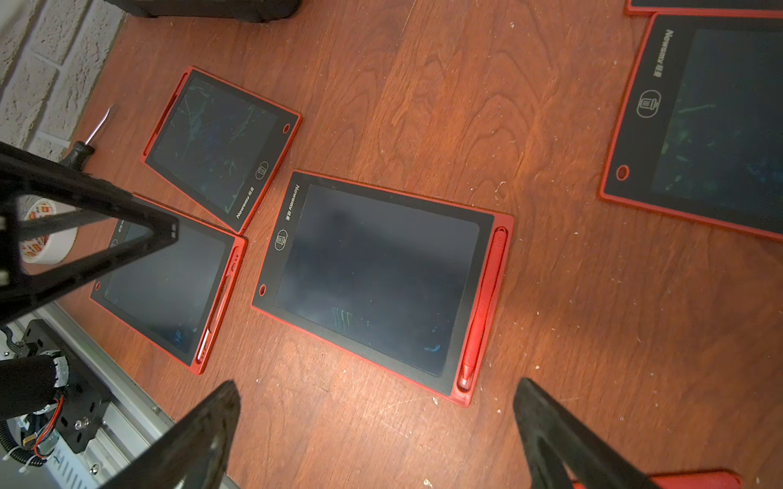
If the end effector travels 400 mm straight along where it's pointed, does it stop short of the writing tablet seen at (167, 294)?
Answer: no
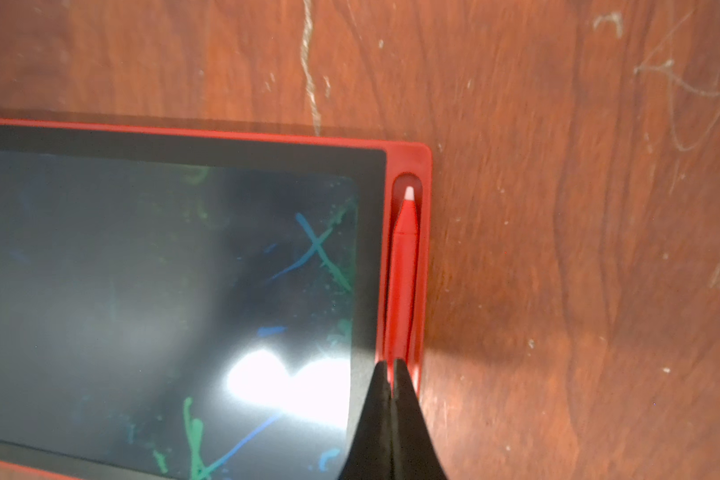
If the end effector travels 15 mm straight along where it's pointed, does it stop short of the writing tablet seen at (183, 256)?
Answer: yes
